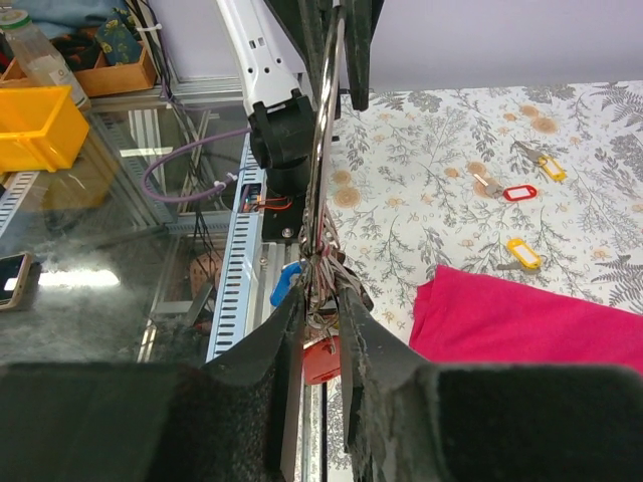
Q: Give the yellow tag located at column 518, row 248's location relative to the fingertip point as (x, y, z) in centimeters; axes follow the camera with x forward, y right, z down.
A: (34.7, 24.7, -1.5)
